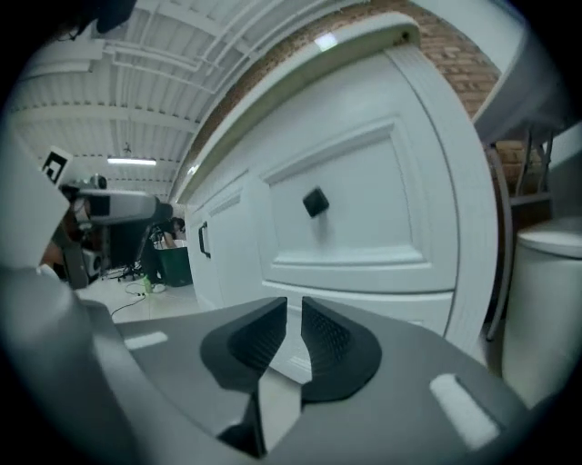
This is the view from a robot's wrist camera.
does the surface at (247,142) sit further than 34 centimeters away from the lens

no

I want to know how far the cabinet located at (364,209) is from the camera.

approx. 15.0 centimeters

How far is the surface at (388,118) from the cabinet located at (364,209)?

approx. 11.5 centimeters

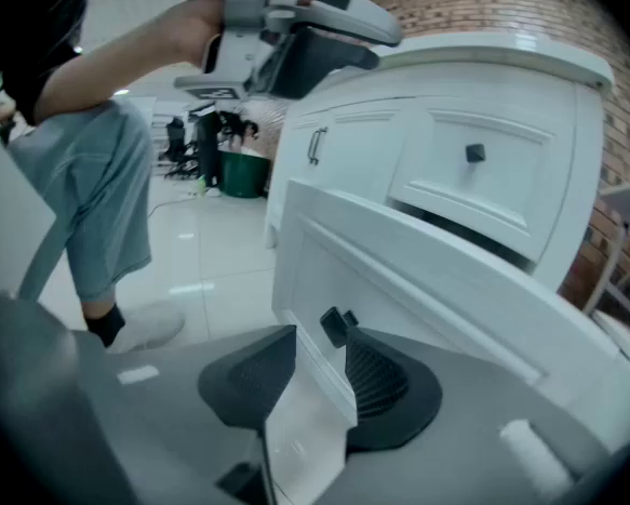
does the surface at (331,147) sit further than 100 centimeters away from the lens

no

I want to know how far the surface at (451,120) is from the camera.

approx. 18.1 centimeters

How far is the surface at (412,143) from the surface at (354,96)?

approx. 24.2 centimeters

